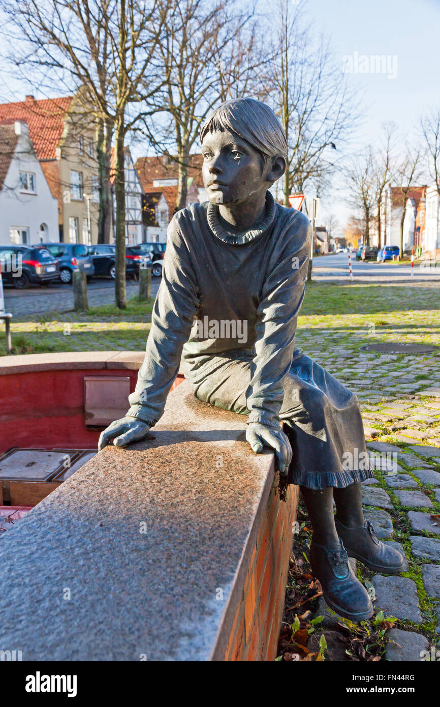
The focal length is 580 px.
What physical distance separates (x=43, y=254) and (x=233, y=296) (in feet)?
73.0

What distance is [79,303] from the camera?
14148 mm

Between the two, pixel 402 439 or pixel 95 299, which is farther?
pixel 95 299

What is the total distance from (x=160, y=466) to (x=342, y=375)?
4.95 meters

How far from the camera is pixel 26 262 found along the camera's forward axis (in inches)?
898

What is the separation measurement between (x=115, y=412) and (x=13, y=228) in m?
31.6

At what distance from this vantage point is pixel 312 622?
98.9 inches

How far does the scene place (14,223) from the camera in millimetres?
32594

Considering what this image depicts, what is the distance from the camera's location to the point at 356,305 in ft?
48.1

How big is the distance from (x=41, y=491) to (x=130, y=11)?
11534mm

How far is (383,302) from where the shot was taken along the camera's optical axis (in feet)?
49.2

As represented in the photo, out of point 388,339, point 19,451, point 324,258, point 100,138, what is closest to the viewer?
point 19,451

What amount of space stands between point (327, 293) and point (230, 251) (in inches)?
640

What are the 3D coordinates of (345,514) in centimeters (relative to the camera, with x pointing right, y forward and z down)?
(57, 265, 73)

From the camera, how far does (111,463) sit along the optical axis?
213cm

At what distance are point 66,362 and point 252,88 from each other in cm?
1499

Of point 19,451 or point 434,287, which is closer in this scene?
point 19,451

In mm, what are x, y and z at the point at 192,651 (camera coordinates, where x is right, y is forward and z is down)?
(-53, 1132, 577)

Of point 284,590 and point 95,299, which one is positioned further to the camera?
point 95,299

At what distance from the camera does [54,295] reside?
1917 centimetres

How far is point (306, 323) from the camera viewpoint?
11.7 metres

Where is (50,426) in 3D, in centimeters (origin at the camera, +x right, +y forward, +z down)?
(-120, 413, 52)

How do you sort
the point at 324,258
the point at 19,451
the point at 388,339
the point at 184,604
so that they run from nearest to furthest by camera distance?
the point at 184,604 < the point at 19,451 < the point at 388,339 < the point at 324,258
